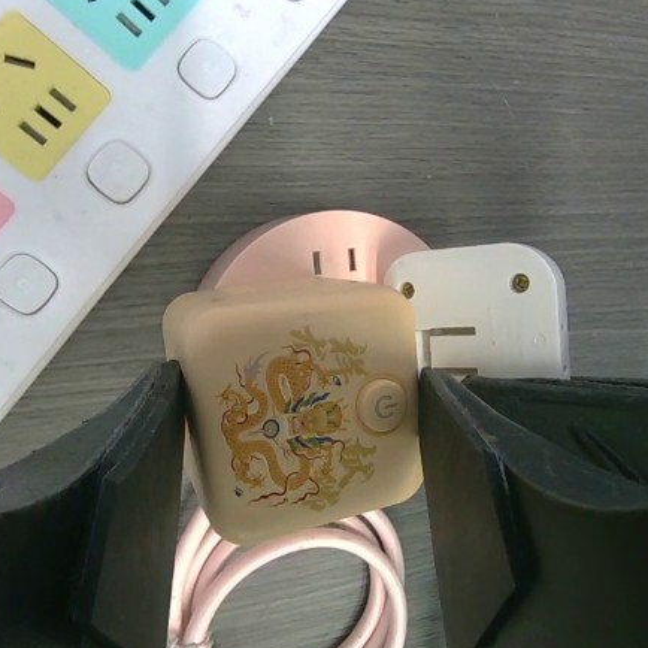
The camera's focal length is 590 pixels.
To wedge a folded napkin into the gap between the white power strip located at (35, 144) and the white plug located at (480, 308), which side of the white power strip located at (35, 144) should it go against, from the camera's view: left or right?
right
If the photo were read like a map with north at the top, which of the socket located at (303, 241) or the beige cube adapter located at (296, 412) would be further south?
the beige cube adapter
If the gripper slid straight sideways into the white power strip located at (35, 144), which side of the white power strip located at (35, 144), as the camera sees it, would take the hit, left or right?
right
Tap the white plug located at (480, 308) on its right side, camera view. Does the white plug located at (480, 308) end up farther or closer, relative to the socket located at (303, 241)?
closer
